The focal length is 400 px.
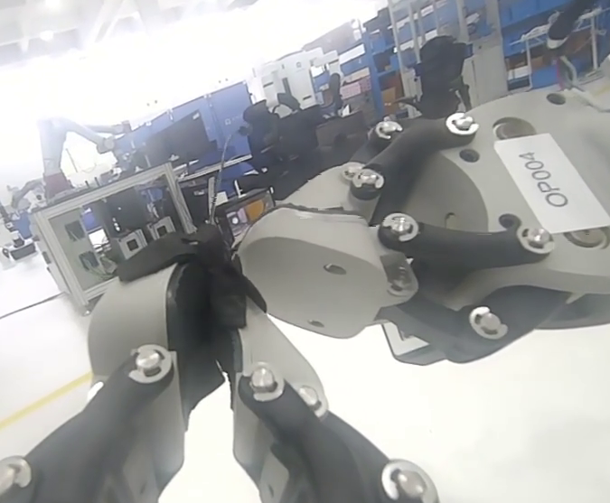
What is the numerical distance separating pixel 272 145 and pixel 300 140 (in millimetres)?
325

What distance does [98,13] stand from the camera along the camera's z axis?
6.34 metres

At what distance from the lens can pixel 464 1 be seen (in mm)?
5866

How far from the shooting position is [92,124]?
3.42 meters

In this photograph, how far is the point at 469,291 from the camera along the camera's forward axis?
0.13 meters

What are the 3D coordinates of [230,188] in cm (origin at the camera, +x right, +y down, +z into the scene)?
(-81.5, -64.1, 415.7)

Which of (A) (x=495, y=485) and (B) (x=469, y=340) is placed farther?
(A) (x=495, y=485)

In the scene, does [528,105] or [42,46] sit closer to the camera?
[528,105]

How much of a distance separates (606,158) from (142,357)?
146mm

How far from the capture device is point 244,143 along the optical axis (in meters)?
4.69

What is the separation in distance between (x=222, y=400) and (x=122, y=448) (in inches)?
17.35

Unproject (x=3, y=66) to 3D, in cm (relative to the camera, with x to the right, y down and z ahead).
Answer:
(-496.7, -306.0, 583.2)

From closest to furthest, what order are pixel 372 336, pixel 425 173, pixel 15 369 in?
1. pixel 425 173
2. pixel 372 336
3. pixel 15 369

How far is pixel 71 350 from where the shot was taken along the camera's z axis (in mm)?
2463

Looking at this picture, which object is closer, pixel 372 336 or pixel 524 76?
pixel 372 336

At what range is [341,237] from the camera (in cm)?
12.0

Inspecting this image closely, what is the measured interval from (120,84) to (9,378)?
5525mm

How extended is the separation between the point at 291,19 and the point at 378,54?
1.90 metres

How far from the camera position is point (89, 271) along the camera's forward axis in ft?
10.15

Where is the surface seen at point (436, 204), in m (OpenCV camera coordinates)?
(0.041, -0.015, 0.151)

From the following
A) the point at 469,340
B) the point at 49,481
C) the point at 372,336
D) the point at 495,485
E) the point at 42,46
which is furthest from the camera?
the point at 42,46

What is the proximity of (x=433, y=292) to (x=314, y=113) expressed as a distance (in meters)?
4.83

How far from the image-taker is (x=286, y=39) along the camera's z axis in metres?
7.20
